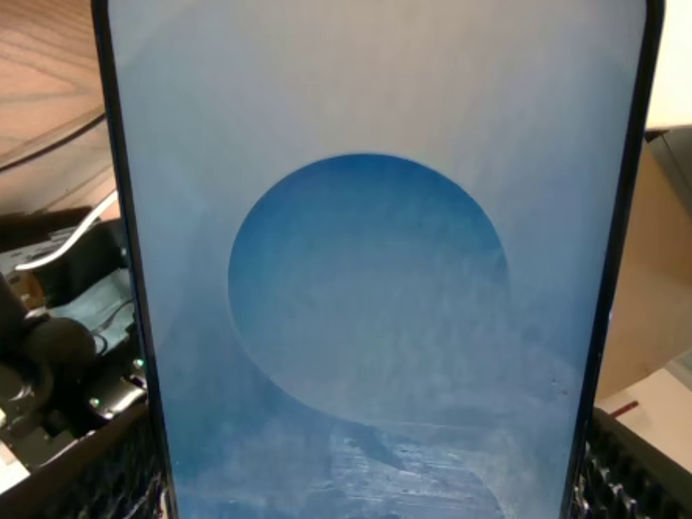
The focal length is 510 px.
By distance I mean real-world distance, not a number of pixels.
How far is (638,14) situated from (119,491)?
10.1 centimetres

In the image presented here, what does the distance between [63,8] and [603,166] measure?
0.28m

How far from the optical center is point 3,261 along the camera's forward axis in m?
0.48

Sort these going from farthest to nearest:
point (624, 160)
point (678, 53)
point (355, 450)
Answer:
point (678, 53)
point (355, 450)
point (624, 160)

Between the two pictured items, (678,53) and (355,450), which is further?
(678,53)

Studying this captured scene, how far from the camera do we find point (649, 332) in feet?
3.03

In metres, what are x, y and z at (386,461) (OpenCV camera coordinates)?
(0.007, 0.036, 0.090)

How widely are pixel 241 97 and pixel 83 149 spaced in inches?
17.05

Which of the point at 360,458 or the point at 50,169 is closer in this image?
the point at 360,458

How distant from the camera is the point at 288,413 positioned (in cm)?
8.8

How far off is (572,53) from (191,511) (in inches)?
4.00

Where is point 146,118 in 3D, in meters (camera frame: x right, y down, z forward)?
(-0.029, -0.020, 0.074)

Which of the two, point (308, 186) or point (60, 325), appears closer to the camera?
point (308, 186)

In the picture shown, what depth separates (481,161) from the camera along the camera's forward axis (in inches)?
2.82

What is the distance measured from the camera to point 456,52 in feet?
0.22

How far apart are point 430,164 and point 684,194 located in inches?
41.23

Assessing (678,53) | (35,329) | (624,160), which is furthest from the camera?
(678,53)

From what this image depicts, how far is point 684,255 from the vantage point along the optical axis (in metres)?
0.89

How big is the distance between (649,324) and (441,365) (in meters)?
1.01

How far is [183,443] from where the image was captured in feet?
0.30

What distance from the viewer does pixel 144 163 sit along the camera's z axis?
0.08 metres

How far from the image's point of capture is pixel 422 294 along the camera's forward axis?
79 millimetres

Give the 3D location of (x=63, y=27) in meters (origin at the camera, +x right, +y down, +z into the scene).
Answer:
(-0.150, -0.123, 0.274)
